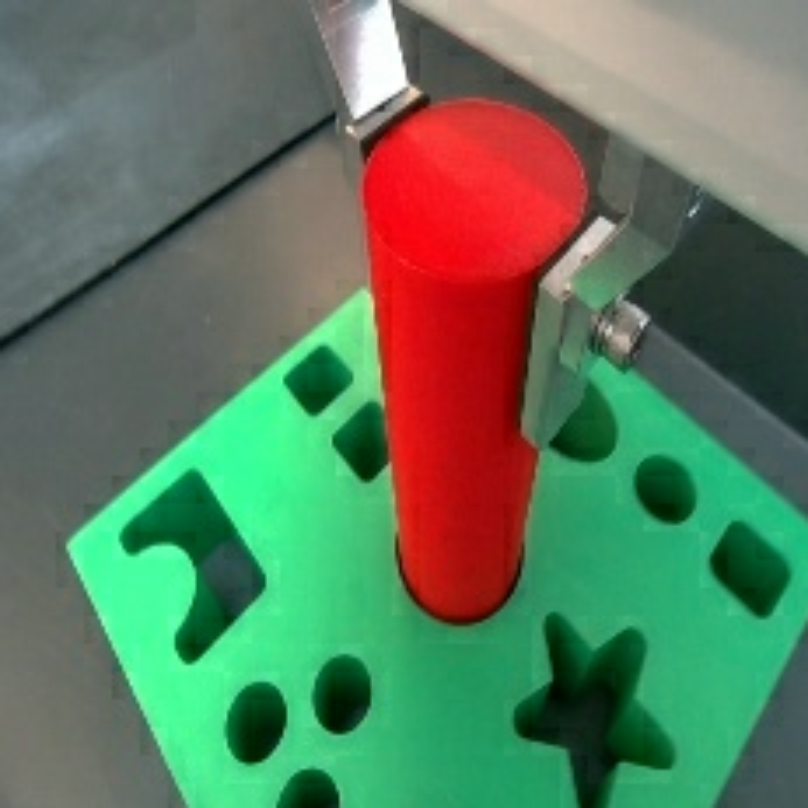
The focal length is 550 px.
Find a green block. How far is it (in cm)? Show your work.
Position in the image: (323, 732)
Endpoints: (142, 482), (723, 782)
Apparent span = sqrt((723 - 142)**2 + (782 - 482)**2) = 654 px
True span ~ 25.1 cm
Distance from the camera = focal length * true span / apparent span = 550 * 25.1 / 654 = 21.1 cm
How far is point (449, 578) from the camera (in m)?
0.18
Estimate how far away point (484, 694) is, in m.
0.20
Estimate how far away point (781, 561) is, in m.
0.23
